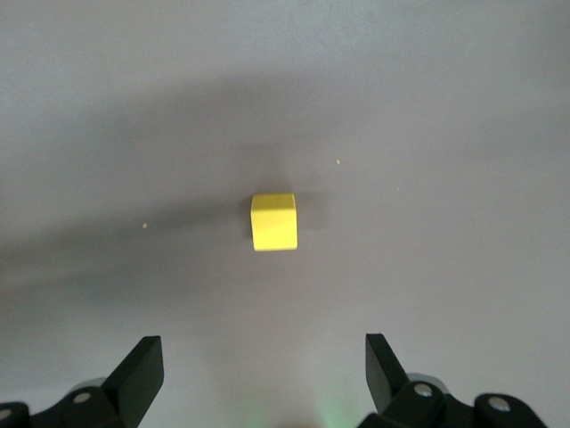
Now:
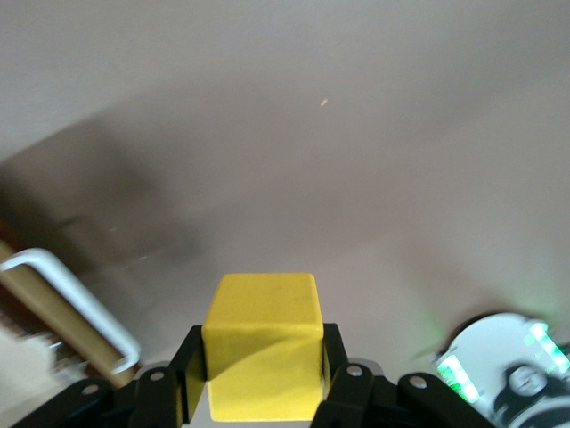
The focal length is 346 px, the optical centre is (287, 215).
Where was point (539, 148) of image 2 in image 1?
[345, 309]
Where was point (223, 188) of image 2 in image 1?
[43, 268]
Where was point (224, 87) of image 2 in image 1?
[53, 188]
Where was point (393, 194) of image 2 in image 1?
[207, 313]
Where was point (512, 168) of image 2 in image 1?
[320, 319]
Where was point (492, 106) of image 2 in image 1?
[301, 265]
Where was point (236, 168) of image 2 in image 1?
[57, 255]
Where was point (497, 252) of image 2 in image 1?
[305, 385]
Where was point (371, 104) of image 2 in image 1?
[190, 236]
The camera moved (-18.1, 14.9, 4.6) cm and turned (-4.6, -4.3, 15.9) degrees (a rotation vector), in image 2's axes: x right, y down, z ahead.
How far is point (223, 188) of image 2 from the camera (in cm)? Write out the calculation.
Match in image 1: (43, 268)
Lens distortion: small
Without the rotation = (43, 268) rotated by (4.6, 4.3, -15.9) degrees = (101, 296)
Disparity in x = 101 − 223 = -122 px
Pixels from centre = 101 − 287 = -186 px
Depth = (focal length × move right − pixels from centre × move ahead) ÷ disparity = (346 × (-18.1) − (-186) × 4.6) ÷ (-122) = (-6262.6 − (-855.6)) ÷ (-122) = -5407 ÷ (-122) = 44.3 cm
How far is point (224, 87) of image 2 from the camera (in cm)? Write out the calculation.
Match in image 1: (53, 188)
Lens distortion: small
Without the rotation = (53, 188) rotated by (4.6, 4.3, -15.9) degrees = (86, 221)
Disparity in x = 86 − 224 = -138 px
Pixels from centre = 86 − 287 = -201 px
Depth = (focal length × move right − pixels from centre × move ahead) ÷ disparity = (346 × (-18.1) − (-201) × 4.6) ÷ (-138) = (-6262.6 − (-924.6)) ÷ (-138) = -5338 ÷ (-138) = 38.7 cm
